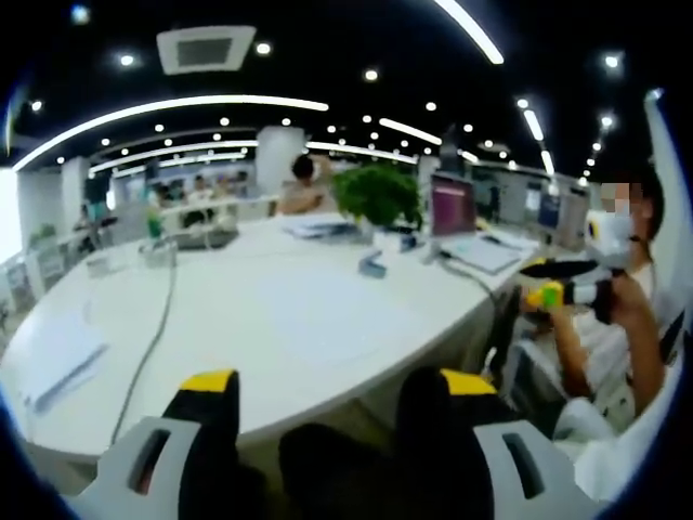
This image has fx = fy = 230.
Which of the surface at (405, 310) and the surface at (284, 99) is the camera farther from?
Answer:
The surface at (284, 99)
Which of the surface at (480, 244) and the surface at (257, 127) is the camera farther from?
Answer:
The surface at (257, 127)
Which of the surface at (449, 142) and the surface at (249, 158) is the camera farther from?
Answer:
The surface at (249, 158)
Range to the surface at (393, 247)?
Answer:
Approximately 0.71 meters
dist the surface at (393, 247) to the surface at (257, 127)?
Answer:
Approximately 5.98 meters
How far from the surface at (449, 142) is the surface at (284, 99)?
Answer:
Approximately 3.39 meters
